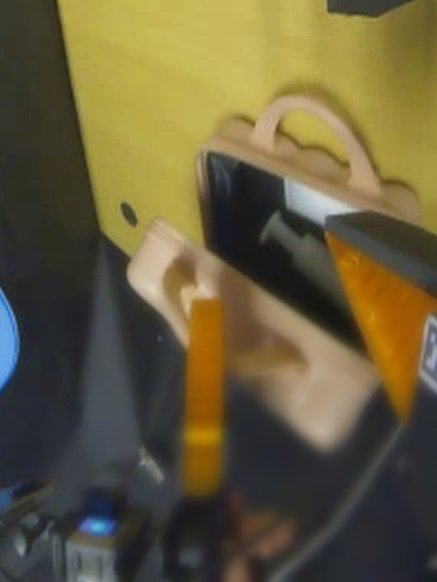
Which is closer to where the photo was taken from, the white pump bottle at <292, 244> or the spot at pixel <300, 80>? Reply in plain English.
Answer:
Between the white pump bottle at <292, 244> and the spot at pixel <300, 80>, the one that comes first in depth is the spot at pixel <300, 80>.
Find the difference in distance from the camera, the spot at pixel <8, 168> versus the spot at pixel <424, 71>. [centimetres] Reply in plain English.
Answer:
Behind the spot at pixel <424, 71>, at a greater camera distance, sits the spot at pixel <8, 168>, by 28.4 centimetres.
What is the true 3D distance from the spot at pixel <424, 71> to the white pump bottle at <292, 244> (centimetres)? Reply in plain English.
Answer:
In the real scene, the spot at pixel <424, 71> and the white pump bottle at <292, 244> are separated by 25.8 centimetres, point to point.
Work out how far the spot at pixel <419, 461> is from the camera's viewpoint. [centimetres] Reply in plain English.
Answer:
The picture puts the spot at pixel <419, 461> at a depth of 8.7 centimetres.
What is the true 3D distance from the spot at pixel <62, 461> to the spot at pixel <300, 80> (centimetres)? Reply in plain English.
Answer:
A string stretched from the spot at pixel <62, 461> to the spot at pixel <300, 80> would measure 82.6 centimetres.
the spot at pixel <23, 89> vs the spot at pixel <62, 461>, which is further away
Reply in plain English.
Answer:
When the spot at pixel <23, 89> and the spot at pixel <62, 461> are compared by camera distance, the farther is the spot at pixel <62, 461>.
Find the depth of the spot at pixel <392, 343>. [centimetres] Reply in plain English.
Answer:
Seen from the camera, the spot at pixel <392, 343> lies at a depth of 11.4 centimetres.
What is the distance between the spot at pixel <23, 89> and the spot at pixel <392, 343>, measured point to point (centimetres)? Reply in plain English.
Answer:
The direct distance between the spot at pixel <23, 89> and the spot at pixel <392, 343> works out to 65.3 centimetres.
